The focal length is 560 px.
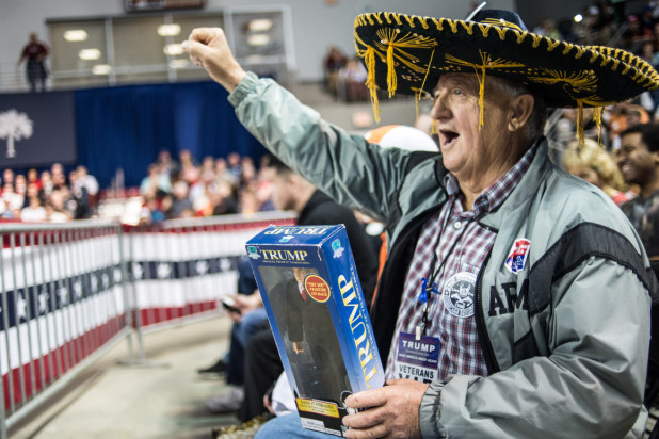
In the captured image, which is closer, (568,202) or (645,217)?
(568,202)

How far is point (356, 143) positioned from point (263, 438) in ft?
3.03

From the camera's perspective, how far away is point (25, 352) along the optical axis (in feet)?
9.02

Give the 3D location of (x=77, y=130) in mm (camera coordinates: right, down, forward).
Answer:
(-6271, -2214, 13977)

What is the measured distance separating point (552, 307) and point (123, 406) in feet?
10.1

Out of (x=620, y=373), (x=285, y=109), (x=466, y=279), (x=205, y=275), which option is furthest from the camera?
(x=205, y=275)

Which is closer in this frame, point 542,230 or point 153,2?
point 542,230

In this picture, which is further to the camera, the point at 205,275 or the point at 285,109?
the point at 205,275

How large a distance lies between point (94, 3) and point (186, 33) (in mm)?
2797

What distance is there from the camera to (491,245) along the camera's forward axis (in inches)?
52.6

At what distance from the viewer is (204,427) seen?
3.12 meters

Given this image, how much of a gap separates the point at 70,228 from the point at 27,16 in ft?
48.7

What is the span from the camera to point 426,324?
1416 mm

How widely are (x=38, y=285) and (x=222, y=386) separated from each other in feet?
4.80

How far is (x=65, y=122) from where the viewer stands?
13.3 metres

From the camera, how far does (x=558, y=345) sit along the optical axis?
1.12 meters

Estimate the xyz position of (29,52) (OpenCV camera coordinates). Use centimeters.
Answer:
(-754, -419, 1412)

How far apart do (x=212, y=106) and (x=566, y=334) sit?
46.3ft

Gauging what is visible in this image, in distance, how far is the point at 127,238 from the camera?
4684 mm

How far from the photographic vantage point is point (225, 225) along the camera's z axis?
19.7 ft

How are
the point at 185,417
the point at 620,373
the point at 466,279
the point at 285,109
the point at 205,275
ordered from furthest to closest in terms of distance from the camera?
the point at 205,275 > the point at 185,417 > the point at 285,109 > the point at 466,279 > the point at 620,373

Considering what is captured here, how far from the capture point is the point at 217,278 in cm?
580

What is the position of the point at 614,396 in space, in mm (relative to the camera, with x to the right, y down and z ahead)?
(532, 331, 1049)
